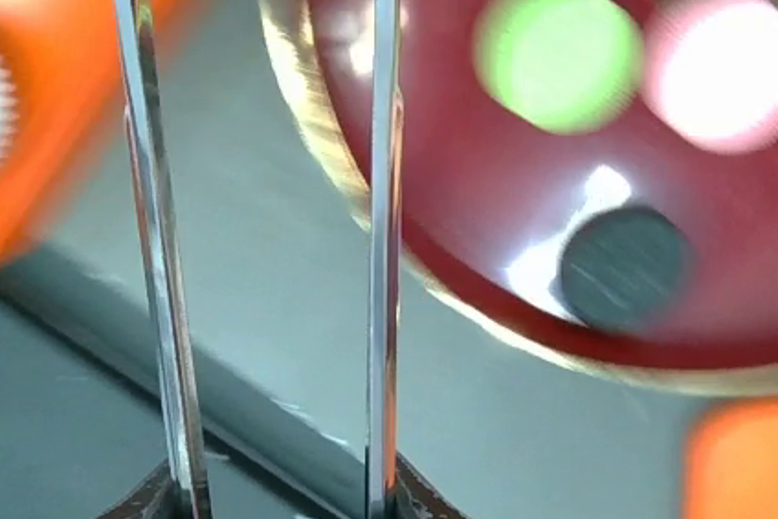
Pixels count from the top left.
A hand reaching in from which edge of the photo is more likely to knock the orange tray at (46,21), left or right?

left

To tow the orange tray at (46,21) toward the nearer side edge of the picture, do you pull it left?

yes

